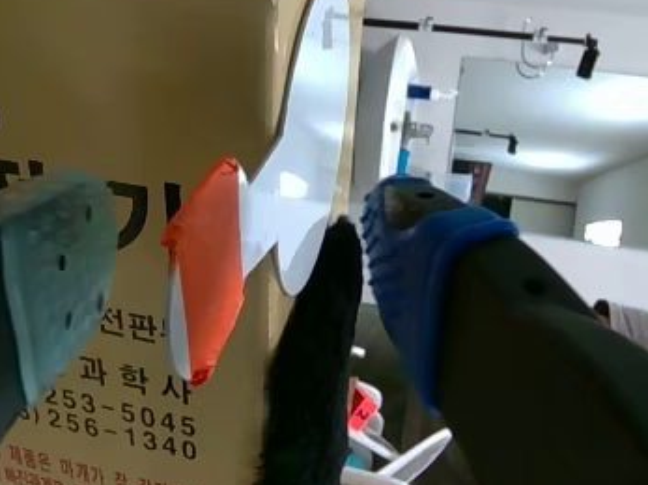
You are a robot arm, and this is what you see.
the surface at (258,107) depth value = 12.2 centimeters
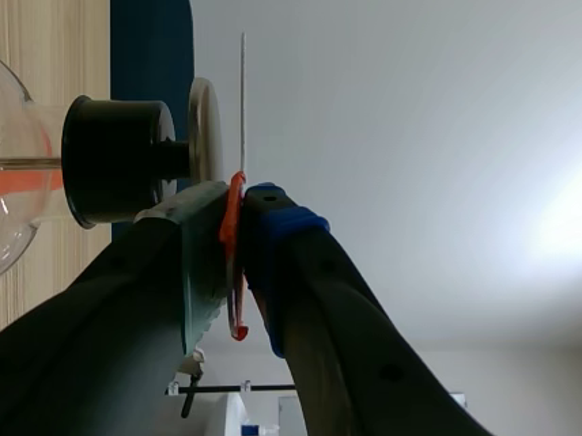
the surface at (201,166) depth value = 14.0 centimeters
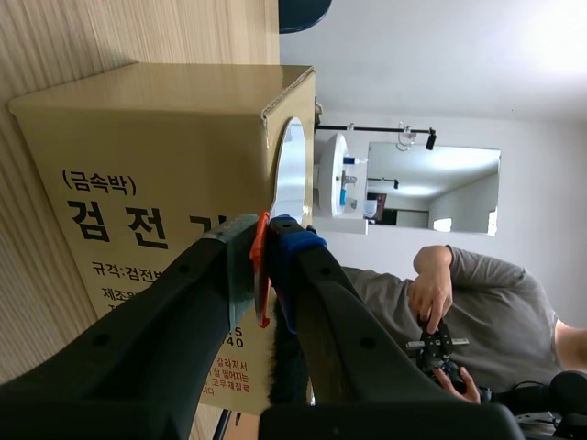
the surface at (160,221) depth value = 14.4 centimeters
